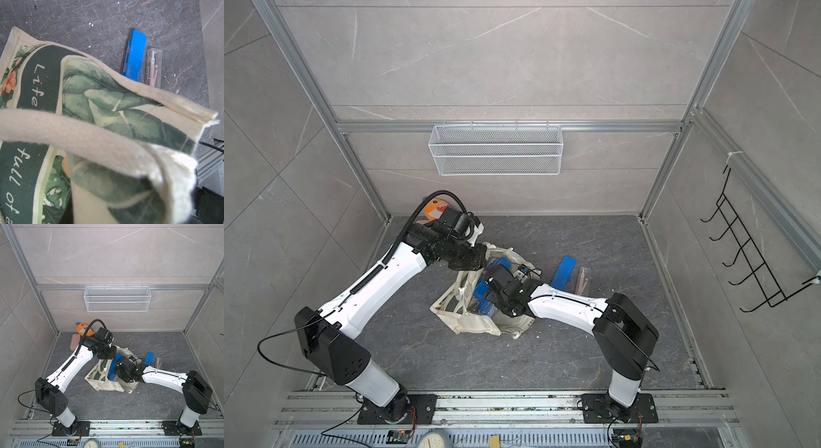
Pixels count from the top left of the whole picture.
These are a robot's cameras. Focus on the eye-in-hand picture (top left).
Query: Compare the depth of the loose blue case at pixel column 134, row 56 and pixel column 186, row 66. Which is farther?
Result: Pixel column 186, row 66
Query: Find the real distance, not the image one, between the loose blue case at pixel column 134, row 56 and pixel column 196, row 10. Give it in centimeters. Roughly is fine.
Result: About 36 centimeters
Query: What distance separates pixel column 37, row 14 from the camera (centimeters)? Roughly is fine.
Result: About 25 centimeters
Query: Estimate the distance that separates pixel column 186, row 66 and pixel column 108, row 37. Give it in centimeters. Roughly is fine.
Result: About 33 centimeters
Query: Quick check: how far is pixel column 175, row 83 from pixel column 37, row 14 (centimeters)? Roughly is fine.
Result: About 46 centimeters
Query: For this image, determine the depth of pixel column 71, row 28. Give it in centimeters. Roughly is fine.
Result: About 29 centimeters
